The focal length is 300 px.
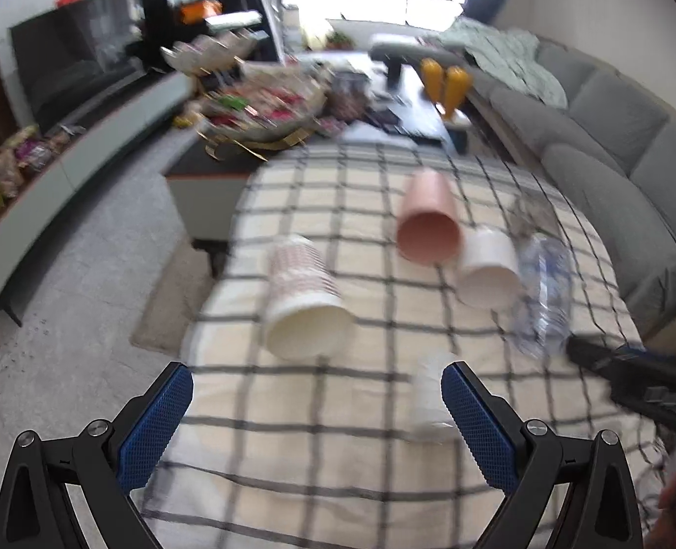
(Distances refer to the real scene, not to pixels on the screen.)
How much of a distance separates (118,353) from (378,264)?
83.5 cm

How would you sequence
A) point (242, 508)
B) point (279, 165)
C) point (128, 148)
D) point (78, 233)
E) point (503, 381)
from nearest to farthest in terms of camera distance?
point (242, 508)
point (503, 381)
point (279, 165)
point (78, 233)
point (128, 148)

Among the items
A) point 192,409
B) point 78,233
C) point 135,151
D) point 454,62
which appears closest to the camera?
point 192,409

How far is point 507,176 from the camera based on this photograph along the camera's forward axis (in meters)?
0.457

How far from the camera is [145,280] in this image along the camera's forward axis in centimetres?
88.3

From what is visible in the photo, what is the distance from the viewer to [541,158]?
963 millimetres

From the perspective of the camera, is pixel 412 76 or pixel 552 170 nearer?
pixel 552 170

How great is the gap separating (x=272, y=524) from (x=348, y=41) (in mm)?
4822

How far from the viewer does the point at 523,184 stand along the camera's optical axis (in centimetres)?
44.8

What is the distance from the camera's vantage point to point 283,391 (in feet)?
0.756

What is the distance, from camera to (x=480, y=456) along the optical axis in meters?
0.072

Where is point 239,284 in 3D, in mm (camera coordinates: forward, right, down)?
(296, -99, 10)

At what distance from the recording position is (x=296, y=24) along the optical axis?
10.495 ft

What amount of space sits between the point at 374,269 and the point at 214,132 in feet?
1.609

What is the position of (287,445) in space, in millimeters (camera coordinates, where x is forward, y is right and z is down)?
(202, -37, 131)

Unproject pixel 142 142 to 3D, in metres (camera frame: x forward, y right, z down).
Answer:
(1.554, -1.277, -0.890)

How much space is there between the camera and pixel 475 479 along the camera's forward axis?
185 millimetres

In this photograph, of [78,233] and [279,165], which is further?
[78,233]

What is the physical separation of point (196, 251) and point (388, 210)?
80.8 centimetres

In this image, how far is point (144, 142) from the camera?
1.558 meters

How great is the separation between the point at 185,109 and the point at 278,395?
7.244ft

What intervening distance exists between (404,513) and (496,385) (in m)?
0.139

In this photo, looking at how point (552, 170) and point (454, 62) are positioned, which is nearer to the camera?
point (552, 170)
